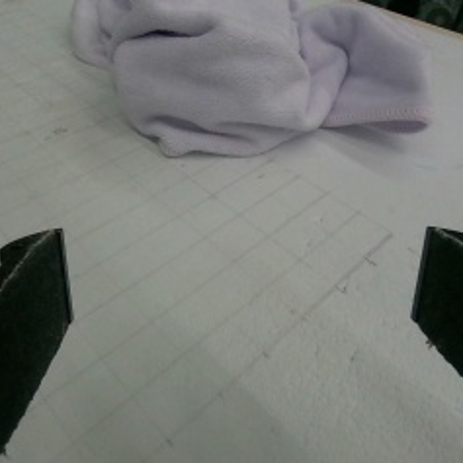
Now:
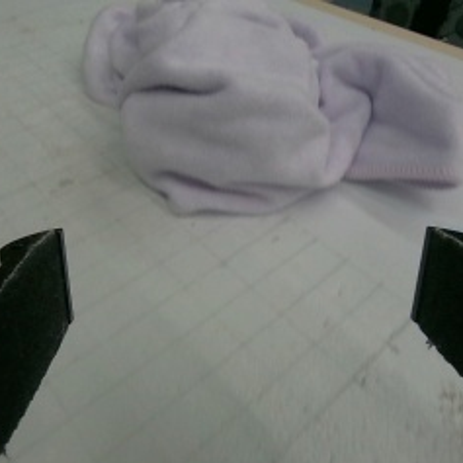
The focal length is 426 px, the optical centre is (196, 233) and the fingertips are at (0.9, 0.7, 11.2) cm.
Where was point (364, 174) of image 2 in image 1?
[342, 120]
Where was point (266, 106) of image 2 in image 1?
[252, 46]
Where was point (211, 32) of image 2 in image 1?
out of view
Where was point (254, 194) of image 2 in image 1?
[241, 136]
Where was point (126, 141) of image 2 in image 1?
[118, 90]
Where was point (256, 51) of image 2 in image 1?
[241, 2]
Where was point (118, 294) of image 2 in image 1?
[115, 221]
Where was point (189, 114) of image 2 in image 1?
[179, 55]
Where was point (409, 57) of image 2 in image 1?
[381, 13]
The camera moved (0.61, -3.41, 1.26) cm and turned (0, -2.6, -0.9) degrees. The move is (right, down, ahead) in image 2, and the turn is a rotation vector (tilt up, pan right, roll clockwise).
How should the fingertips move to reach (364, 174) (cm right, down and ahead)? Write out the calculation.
In image 1: (342, 120)
Lens distortion: small
Corrected for the turn = (342, 120) rotated by (0, 2.6, 0.9) degrees = (366, 121)
Parallax in y = 121 - 174 = -53 px
Pixels from centre = 121 - 233 = -112 px
Depth = (focal length * move down - pixels from centre * move ahead) / parallax = (426 * (-3.41) - (-112) * 1.26) / (-53) = (-1452.66 - (-141.12)) / (-53) = -1311.54 / (-53) = 24.7 cm
Right of the camera = (x - centre x) * depth / focal length = (364 - 196) * 24.7 / 426 = 9.7 cm
Down from the camera = (y - centre y) * depth / focal length = (174 - 233) * 24.7 / 426 = -3.4 cm
Offset = (right, down, depth) - fingertips = (9.7, -3.4, 24.7) - (0.9, 0.7, 11.2) = (8.8, -4.1, 13.5) cm
Between the fingers? no
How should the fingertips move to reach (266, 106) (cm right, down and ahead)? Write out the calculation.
In image 1: (252, 46)
Lens distortion: small
Corrected for the turn = (252, 46) rotated by (0, 2.6, 0.9) degrees = (275, 46)
Parallax in y = 46 - 106 = -60 px
Pixels from centre = 46 - 233 = -187 px
Depth = (focal length * move down - pixels from centre * move ahead) / parallax = (426 * (-3.41) - (-187) * 1.26) / (-60) = (-1452.66 - (-235.62)) / (-60) = -1217.04 / (-60) = 20.3 cm
Right of the camera = (x - centre x) * depth / focal length = (266 - 196) * 20.3 / 426 = 3.3 cm
Down from the camera = (y - centre y) * depth / focal length = (106 - 233) * 20.3 / 426 = -6.1 cm
Offset = (right, down, depth) - fingertips = (3.3, -6.1, 20.3) - (0.9, 0.7, 11.2) = (2.4, -6.8, 9.1) cm
Between the fingers? no
